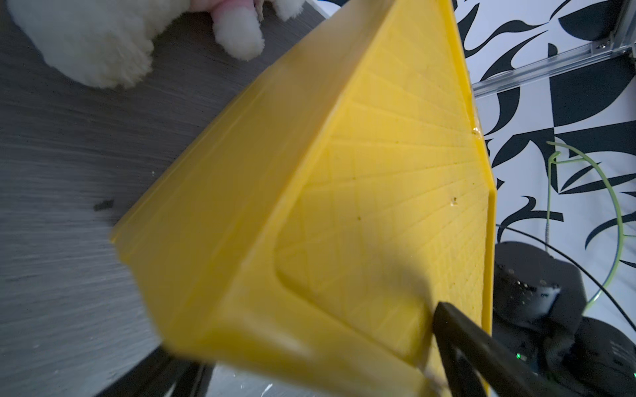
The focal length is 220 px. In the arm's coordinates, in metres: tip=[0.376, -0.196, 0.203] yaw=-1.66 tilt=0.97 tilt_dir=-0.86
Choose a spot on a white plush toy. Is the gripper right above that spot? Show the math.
White plush toy: pixel (91, 37)
Where the gripper would land: (192, 267)
Offset right in the image: about -0.087 m
Offset up in the image: about 0.143 m
Image right, in the arm's axes = (cos(yaw), sin(yaw)) = (cos(-1.66), sin(-1.66)) = (-0.089, -0.996)
Image up, in the arm's axes = (-sin(yaw), cos(yaw)) = (0.996, -0.089)
Move = offset right * image right + offset up * image up = -0.087 * (-0.089, -0.996) + 0.143 * (0.996, -0.089) = (0.150, 0.074) m
New position = tip + move = (0.376, -0.196) + (0.150, 0.074) = (0.526, -0.122) m
Length of the move = sqrt(0.150^2 + 0.074^2) = 0.167 m
Lined up (within 0.02 m)? 0.167 >= 0.02, so no
